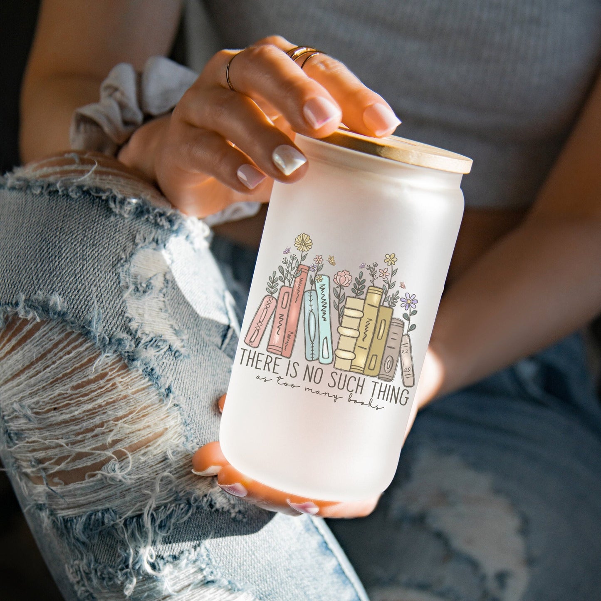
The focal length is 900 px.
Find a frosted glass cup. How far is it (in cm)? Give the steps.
Position in the image: (342, 316)
Opposite edges: (291, 493), (394, 138)
Span in pixels = √((394 - 291)² + (493 - 138)²) = 370 px
Real span ≈ 14.1 cm
Distance = focal length × real span / span in pixels = 900 × 14.1 / 370 = 34.3 cm
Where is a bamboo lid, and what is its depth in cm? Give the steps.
Position in the image: (401, 151)
Opposite edges: (320, 139), (471, 165)
Span in pixels = √((471 - 320)² + (165 - 139)²) = 153 px
Real span ≈ 5.5 cm
Distance = focal length × real span / span in pixels = 900 × 5.5 / 153 = 32.4 cm
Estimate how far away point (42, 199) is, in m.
0.407
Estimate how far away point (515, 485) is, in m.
0.500
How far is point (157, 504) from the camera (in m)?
0.386
